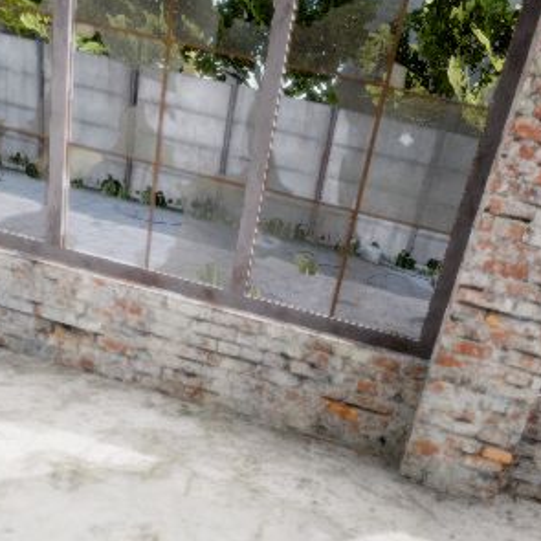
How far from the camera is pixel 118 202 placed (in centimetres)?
1824

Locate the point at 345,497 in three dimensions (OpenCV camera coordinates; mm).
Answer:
(429, 1299, 3145)

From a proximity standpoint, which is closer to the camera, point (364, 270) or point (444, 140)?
point (364, 270)

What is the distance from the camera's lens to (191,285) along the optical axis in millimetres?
3936

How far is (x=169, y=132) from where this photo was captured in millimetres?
19239

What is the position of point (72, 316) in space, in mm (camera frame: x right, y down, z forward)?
(-1338, 342, 4075)

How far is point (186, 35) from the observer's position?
22.4 m

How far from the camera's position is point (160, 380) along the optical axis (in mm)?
3989

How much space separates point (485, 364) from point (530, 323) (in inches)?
12.7

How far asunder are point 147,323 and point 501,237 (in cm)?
224

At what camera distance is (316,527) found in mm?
2833

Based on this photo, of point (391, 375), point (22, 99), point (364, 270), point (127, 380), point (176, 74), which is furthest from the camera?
point (22, 99)

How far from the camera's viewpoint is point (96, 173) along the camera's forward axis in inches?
790

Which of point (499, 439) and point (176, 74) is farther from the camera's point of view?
point (176, 74)

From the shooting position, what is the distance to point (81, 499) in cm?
275

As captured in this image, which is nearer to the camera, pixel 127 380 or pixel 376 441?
pixel 376 441

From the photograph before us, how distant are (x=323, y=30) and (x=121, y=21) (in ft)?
24.4

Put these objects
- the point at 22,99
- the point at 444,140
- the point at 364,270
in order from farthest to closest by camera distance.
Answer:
1. the point at 22,99
2. the point at 444,140
3. the point at 364,270

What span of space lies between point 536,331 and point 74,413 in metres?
2.73

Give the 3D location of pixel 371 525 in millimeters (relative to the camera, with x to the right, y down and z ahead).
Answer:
(543, 1370, 2928)

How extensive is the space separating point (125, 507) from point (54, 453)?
1.95ft

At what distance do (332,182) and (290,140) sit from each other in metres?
1.71

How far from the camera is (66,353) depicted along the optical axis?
4.14 metres
